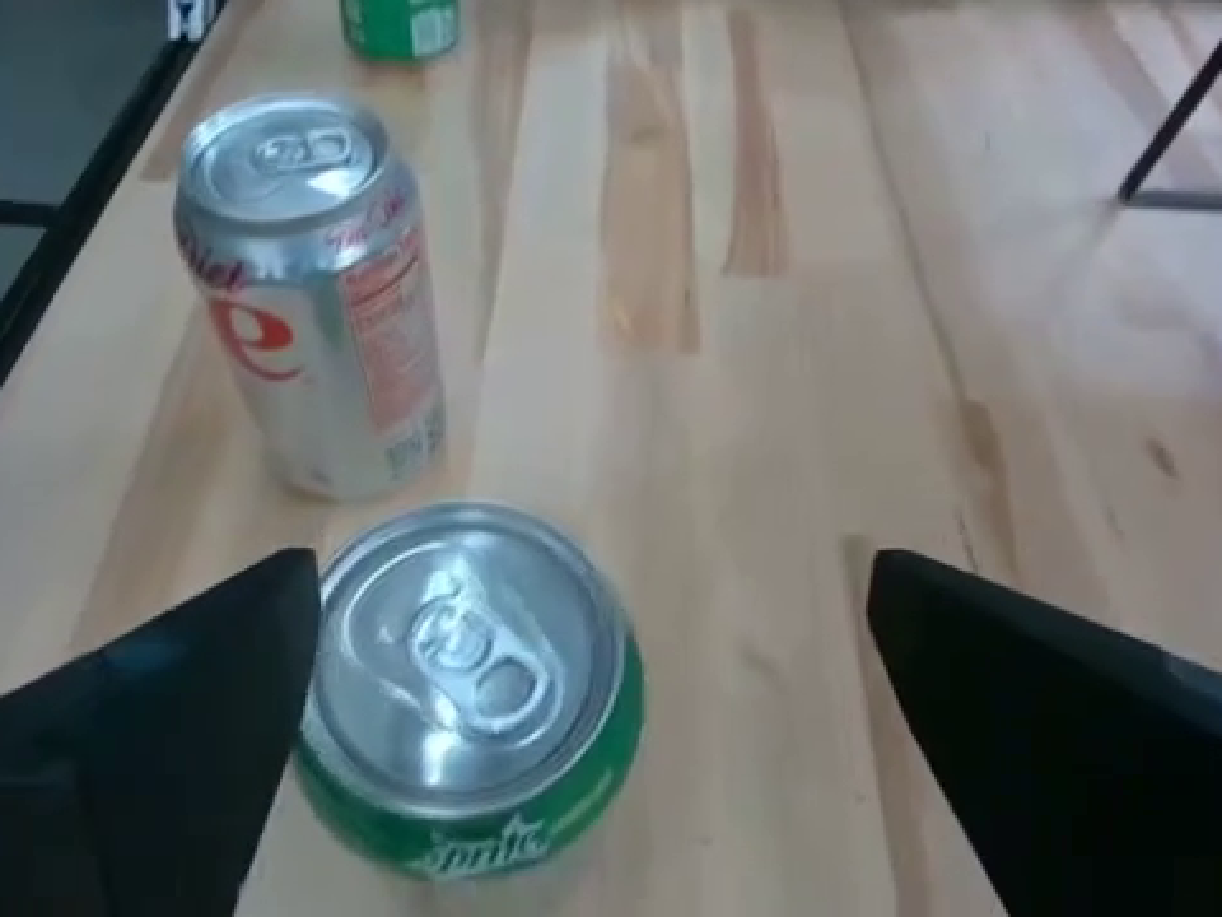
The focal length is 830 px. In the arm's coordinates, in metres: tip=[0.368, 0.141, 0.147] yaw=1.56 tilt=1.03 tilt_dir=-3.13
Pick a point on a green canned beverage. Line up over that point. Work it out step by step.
Green canned beverage: at (467, 686)
Going straight down, the gripper lands at: (608, 696)
Gap right in the picture ~ -0.024 m
Gap up in the picture ~ 0.001 m
Picture right, in the arm's axes = (cos(yaw), sin(yaw)) = (cos(1.56), sin(1.56)) = (0.011, 1.000)
Picture up, in the arm's axes = (-sin(yaw), cos(yaw)) = (-1.000, 0.011)
Move = gap right * picture right + gap up * picture up = -0.024 * (0.011, 1.000) + 0.001 * (-1.000, 0.011) = (-0.001, -0.024) m
Goal = tip + move = (0.368, 0.141) + (-0.001, -0.024) = (0.367, 0.117) m
Distance to move = sqrt((-0.001)**2 + (-0.024)**2) = 0.024 m
Lined up before the move (within 0.02 m)? 0.024 >= 0.02, so no
